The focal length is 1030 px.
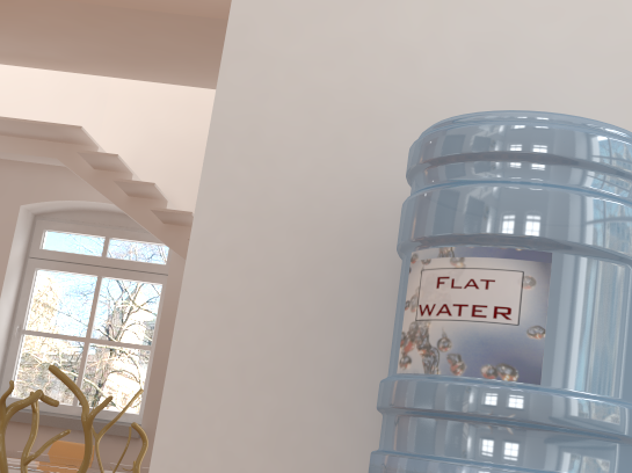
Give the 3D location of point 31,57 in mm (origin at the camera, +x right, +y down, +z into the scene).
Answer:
(-1974, -1249, 7242)

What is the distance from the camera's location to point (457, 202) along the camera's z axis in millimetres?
1336

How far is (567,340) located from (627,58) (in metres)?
0.72

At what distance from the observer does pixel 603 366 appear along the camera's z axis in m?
1.28

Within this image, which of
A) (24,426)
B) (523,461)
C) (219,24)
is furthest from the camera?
(24,426)

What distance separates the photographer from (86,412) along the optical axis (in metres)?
1.94

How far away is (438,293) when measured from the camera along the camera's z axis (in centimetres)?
133

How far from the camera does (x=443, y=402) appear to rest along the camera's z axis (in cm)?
128

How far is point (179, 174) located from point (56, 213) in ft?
3.89

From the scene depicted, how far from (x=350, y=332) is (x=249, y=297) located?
18 cm

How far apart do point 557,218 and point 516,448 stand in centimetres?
29

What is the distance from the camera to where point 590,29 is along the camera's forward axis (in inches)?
70.8

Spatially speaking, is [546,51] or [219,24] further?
[219,24]

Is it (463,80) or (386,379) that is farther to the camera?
(463,80)

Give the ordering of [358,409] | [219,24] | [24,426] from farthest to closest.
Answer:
[24,426] > [219,24] > [358,409]

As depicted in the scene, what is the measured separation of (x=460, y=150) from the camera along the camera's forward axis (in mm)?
1353

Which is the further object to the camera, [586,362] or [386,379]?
[386,379]

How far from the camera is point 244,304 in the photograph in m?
1.74

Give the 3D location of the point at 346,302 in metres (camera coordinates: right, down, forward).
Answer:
(0.05, 0.11, 1.73)

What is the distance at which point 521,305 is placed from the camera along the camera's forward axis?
1276mm

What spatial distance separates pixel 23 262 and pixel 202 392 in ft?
24.3

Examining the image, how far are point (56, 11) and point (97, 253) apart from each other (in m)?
4.57

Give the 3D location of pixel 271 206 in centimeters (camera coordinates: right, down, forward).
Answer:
(-7, -5, 177)
